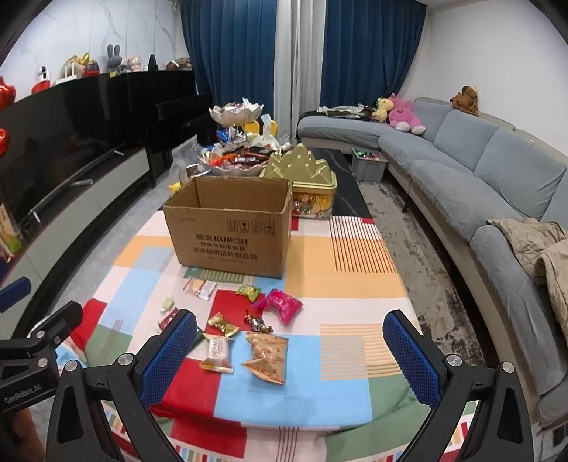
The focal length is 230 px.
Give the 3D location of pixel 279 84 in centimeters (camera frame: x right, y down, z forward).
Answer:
(-6.0, -174.4, 230.3)

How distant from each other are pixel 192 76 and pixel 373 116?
2261 millimetres

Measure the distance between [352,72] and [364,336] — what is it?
287.6 cm

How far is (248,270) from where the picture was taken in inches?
17.45

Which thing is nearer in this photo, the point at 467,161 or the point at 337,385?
the point at 337,385

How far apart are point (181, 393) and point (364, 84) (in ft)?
10.12

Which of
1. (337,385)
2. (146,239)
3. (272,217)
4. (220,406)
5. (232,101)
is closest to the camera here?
(220,406)

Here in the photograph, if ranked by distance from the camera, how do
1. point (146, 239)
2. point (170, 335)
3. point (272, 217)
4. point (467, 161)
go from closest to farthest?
point (170, 335) < point (272, 217) < point (146, 239) < point (467, 161)

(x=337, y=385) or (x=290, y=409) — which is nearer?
(x=290, y=409)

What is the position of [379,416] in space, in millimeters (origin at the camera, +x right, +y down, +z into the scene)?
(134, 262, 222)

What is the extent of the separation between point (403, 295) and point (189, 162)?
763 millimetres

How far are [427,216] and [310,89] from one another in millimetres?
2121

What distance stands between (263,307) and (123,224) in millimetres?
1496

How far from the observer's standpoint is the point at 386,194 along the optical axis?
1.65 m

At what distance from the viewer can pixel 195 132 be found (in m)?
2.04

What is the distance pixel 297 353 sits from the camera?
0.32 meters

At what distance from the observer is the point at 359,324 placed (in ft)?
1.18

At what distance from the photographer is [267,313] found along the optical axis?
0.38 metres

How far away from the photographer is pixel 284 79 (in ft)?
7.42

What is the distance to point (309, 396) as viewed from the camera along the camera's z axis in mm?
261

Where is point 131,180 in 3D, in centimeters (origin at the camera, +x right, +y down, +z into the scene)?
(-118.3, -40.8, 145.7)

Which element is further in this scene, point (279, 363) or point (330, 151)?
point (330, 151)

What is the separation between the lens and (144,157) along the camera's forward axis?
1.57 meters
